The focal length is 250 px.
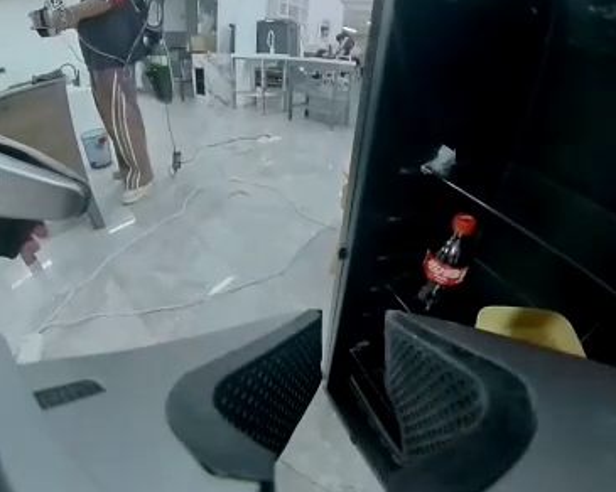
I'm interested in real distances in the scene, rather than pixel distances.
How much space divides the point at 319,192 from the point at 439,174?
51.86 inches

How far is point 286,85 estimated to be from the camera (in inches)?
120.85

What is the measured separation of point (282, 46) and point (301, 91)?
0.845 meters

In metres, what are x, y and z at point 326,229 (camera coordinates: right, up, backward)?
(0.091, 0.078, -1.268)

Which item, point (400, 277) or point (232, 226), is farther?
point (232, 226)

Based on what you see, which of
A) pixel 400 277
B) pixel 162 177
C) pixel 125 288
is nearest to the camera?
pixel 400 277

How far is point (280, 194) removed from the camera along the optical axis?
1529 mm

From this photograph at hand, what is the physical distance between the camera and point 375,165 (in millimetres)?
253

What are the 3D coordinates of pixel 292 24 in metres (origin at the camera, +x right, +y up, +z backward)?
(-0.339, 3.098, -2.813)

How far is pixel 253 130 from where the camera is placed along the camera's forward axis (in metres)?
2.520

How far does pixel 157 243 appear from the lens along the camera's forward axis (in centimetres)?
114.0

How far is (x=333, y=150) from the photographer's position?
7.032 feet

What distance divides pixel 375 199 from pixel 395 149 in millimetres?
64

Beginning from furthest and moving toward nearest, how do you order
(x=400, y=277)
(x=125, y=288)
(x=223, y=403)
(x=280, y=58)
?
(x=280, y=58) > (x=125, y=288) > (x=400, y=277) > (x=223, y=403)

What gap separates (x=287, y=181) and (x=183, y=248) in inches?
32.24

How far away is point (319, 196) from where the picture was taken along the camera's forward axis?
151.6cm

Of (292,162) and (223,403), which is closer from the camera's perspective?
(223,403)

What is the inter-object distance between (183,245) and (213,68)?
3.482 m

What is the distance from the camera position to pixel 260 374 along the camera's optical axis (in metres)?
0.084

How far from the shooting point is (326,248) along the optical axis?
1.160m

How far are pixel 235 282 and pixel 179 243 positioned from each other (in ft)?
1.219

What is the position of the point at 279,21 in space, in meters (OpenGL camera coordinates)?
(-0.539, 3.128, -2.785)

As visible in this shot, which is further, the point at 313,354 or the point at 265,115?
the point at 265,115
